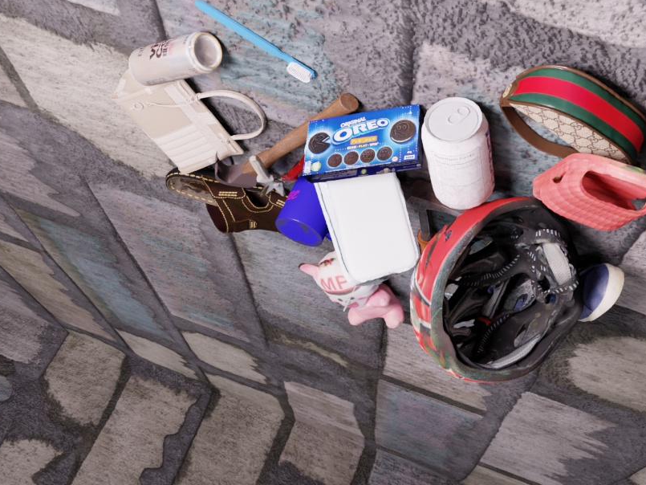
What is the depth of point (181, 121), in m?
1.047
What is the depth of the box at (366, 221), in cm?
95.8
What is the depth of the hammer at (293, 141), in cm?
104.5
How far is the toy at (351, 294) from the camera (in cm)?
135.5
